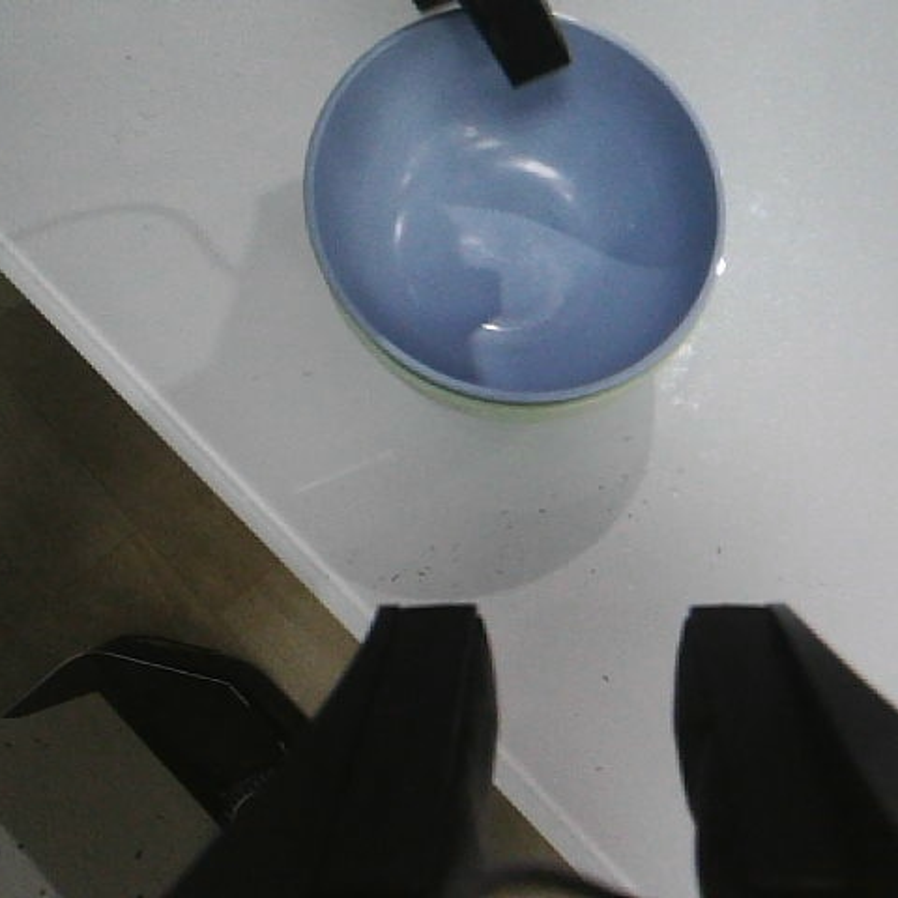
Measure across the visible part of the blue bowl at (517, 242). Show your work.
Real size ≈ 13.4 cm
Edge pixels: (306, 194), (718, 224)
Size in pixels = sqrt((718 - 306)^2 + (224 - 194)^2) = 413 px
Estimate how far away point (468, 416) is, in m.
0.348
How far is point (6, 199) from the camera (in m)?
0.368
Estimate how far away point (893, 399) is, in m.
0.360
